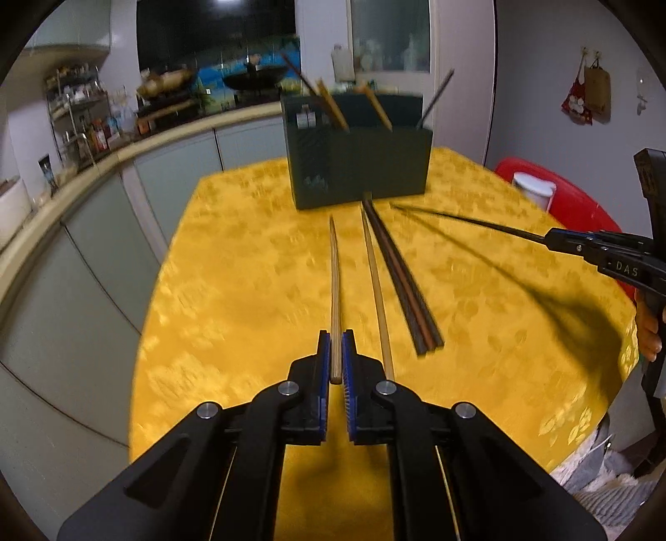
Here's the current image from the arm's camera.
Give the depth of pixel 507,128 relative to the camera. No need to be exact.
158 cm
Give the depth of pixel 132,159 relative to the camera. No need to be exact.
72 cm
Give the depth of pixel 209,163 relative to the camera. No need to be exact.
87 cm
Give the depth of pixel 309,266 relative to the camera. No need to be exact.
27 cm
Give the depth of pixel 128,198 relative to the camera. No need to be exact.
80 cm
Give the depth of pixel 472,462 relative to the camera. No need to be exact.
5 cm
